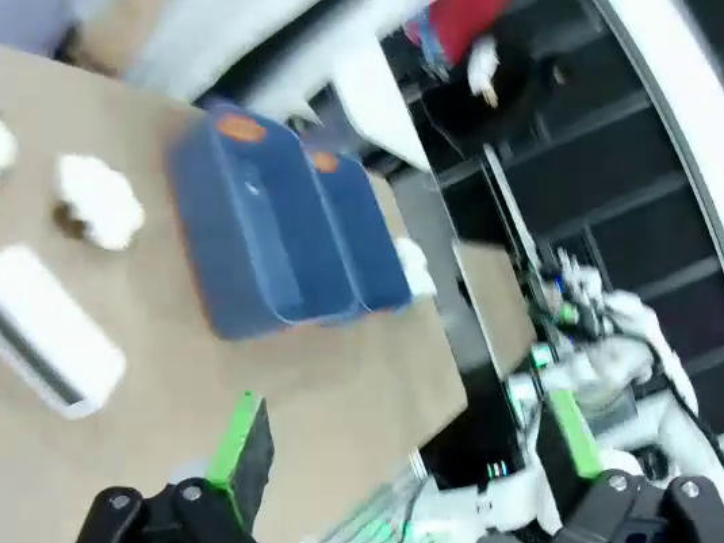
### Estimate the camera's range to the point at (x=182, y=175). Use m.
about 0.553 m

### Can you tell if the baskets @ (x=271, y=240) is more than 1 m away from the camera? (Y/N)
N

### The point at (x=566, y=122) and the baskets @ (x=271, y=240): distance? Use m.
about 4.709 m

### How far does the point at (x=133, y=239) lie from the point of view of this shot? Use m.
about 0.484 m

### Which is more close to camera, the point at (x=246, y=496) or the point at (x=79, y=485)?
the point at (x=246, y=496)

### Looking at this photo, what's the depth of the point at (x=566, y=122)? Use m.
about 4.575 m

